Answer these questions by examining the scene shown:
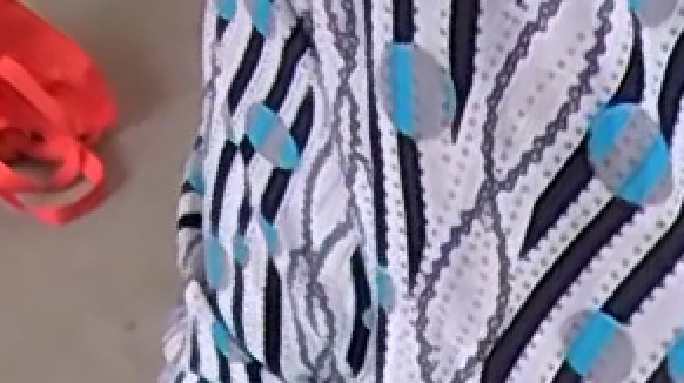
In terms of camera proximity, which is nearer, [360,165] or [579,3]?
[579,3]

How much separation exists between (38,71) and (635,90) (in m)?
1.42

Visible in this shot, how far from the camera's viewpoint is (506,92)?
0.22 metres

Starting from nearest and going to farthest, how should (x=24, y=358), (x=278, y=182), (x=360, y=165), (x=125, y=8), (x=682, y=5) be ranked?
(x=682, y=5) < (x=360, y=165) < (x=278, y=182) < (x=24, y=358) < (x=125, y=8)

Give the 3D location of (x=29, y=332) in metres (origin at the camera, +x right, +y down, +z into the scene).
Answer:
(-0.292, 0.132, 1.272)

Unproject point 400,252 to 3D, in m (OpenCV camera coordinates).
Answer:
(0.010, 0.010, 0.237)

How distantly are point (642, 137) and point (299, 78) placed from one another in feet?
0.28

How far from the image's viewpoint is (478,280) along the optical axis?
0.23 meters

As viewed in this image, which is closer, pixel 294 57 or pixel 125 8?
pixel 294 57

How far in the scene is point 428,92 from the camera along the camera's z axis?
22.6 centimetres

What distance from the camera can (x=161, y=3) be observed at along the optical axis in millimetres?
2012

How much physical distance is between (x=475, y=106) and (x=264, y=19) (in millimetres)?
70

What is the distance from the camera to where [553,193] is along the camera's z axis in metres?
0.22

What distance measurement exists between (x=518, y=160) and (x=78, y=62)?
57.50 inches

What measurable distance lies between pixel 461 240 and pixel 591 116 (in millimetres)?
30

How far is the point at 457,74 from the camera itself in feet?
0.73

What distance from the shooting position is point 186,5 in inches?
80.51

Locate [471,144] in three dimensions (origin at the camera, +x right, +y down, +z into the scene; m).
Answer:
(0.021, -0.008, 0.224)

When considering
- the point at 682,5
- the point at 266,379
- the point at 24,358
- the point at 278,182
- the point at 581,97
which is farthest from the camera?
the point at 24,358

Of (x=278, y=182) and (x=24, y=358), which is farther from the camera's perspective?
(x=24, y=358)

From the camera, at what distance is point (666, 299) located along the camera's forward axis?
21.6 centimetres

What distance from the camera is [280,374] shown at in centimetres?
34.0

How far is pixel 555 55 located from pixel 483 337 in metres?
0.05
